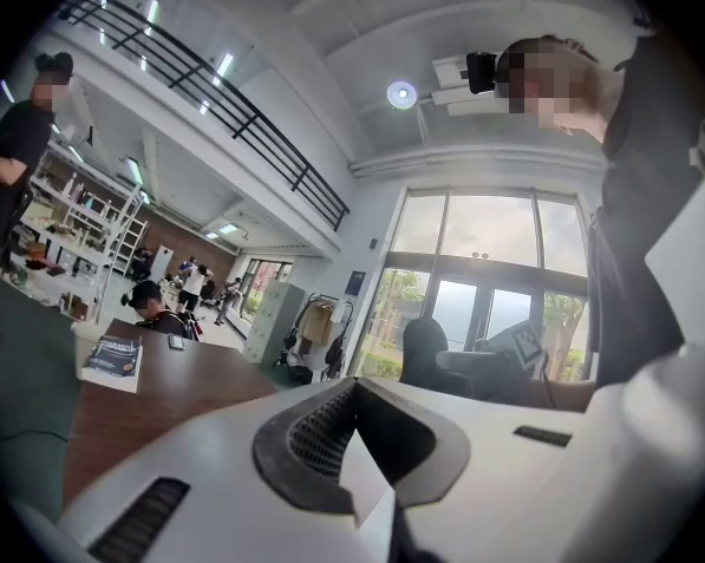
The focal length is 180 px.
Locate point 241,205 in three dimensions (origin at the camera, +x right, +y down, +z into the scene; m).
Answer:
(-2.081, -1.436, 2.901)

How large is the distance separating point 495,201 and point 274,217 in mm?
4010

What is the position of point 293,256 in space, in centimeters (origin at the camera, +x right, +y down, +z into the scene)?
(-159.7, -67.8, 466.7)

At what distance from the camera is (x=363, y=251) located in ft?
11.24

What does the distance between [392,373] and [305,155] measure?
4.26 meters

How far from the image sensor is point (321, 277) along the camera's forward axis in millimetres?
3708

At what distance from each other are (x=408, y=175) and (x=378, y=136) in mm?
1274

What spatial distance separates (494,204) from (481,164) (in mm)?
848

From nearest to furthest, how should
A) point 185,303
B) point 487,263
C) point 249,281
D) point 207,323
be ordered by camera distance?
point 487,263 < point 185,303 < point 207,323 < point 249,281

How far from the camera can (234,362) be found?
85.7 centimetres

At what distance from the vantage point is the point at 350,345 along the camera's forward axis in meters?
2.91

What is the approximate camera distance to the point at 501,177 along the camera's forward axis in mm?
2496

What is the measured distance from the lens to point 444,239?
2983mm

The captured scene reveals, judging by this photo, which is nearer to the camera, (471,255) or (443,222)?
(471,255)

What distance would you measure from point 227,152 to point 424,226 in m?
3.47

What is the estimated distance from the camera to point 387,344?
289.9cm

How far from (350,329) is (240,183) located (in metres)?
2.79

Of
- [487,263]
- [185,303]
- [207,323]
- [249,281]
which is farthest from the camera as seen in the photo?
[249,281]

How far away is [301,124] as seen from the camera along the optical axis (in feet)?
8.93

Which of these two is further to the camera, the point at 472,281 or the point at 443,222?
the point at 443,222

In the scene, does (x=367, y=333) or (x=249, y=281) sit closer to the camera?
(x=367, y=333)

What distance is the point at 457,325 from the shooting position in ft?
7.73

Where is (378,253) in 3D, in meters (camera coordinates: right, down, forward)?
(0.478, -0.524, 3.236)
